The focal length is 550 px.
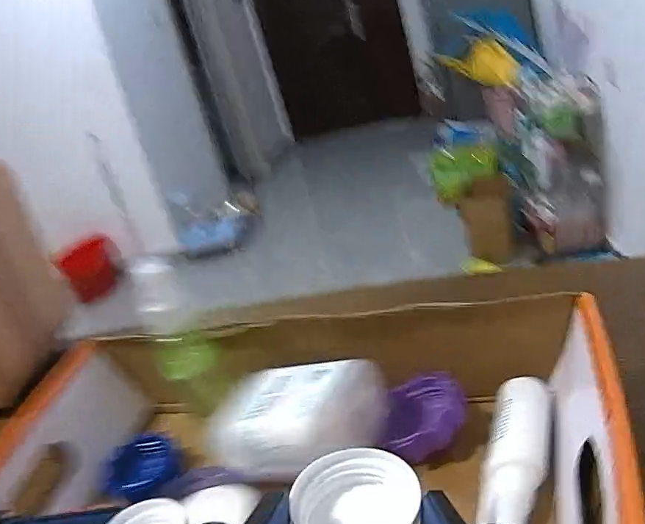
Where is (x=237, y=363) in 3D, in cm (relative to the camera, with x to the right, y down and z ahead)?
(-5.2, 6.1, 32.6)

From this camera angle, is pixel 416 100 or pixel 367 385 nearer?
pixel 367 385

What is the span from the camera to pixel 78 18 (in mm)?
2352

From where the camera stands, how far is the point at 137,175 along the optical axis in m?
2.712

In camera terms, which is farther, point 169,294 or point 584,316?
point 169,294

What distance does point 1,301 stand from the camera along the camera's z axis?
445mm

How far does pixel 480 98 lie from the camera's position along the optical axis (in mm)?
2660

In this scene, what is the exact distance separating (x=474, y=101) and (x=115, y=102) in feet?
5.916

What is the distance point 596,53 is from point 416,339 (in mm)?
1649

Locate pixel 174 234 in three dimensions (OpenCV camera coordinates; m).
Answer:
(-0.786, -0.163, 2.860)

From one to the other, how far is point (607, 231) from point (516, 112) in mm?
622

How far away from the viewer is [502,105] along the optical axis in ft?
7.656

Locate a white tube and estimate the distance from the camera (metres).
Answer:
[515,447], 0.236 metres

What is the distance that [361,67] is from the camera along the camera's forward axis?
444.9cm

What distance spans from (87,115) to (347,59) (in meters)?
2.487

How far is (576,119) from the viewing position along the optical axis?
5.358 feet

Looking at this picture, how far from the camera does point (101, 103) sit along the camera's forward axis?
2.552m

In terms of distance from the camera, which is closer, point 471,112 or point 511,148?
point 511,148
